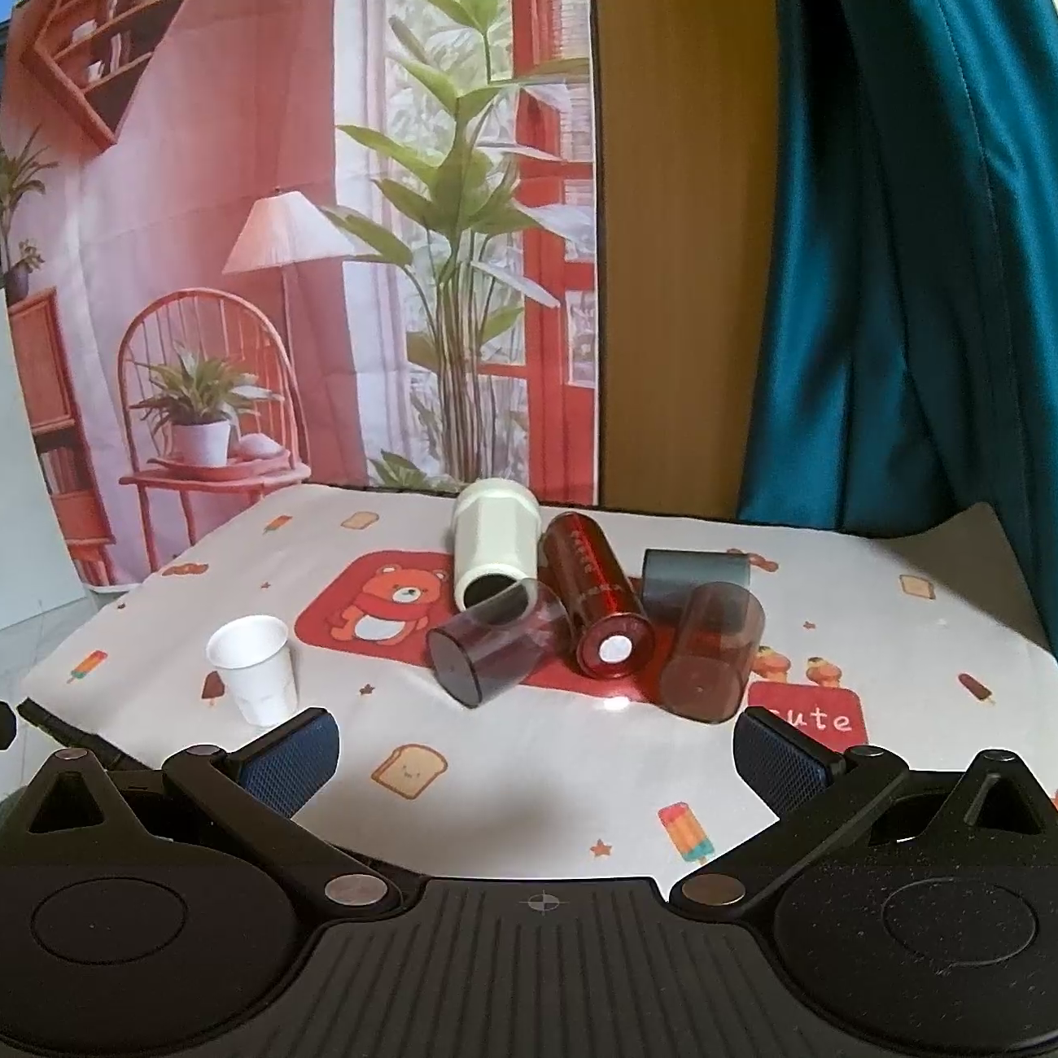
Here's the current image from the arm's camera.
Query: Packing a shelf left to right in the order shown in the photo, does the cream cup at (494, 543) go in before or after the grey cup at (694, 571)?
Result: before
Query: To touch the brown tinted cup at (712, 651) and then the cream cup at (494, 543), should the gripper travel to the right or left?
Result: left
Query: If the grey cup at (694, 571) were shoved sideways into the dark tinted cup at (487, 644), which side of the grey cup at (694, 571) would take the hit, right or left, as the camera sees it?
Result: left
